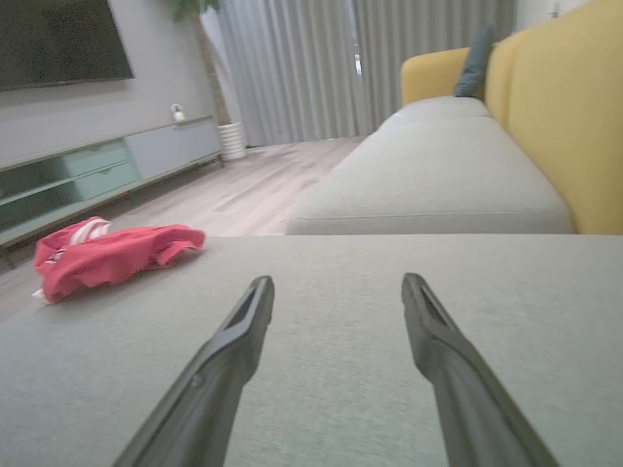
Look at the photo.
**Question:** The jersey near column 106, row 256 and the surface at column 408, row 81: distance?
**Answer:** roughly 2751 mm

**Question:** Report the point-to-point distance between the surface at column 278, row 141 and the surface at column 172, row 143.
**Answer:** roughly 1723 mm

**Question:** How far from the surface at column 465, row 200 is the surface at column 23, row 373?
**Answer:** roughly 663 mm

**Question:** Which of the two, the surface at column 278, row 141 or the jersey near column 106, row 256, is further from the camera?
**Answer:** the surface at column 278, row 141

